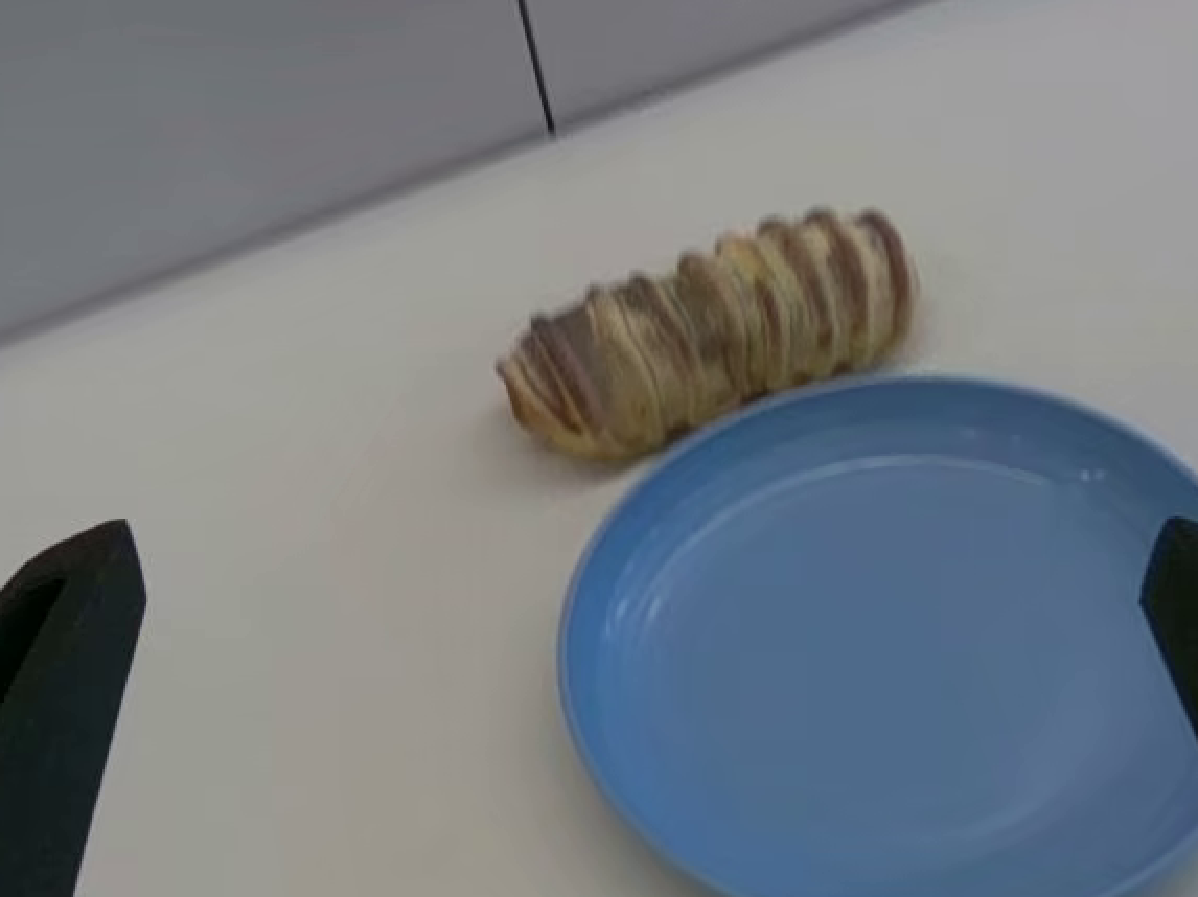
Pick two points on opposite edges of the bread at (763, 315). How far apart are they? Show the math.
True size: about 15.1 cm
Edge pixels: (512, 414), (911, 257)
Size in pixels = sqrt((911 - 512)^2 + (414 - 257)^2) = 429 px
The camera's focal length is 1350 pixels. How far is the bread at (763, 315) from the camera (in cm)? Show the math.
Distance = focal length * true size / size in pixels = 1350 * 15.1 / 429 = 47.5 cm
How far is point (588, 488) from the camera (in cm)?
48.7
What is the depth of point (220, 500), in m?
0.53
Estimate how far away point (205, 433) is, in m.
0.55
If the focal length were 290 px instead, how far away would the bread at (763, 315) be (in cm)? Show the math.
Distance = focal length * true size / size in pixels = 290 * 15.1 / 429 = 10.2 cm
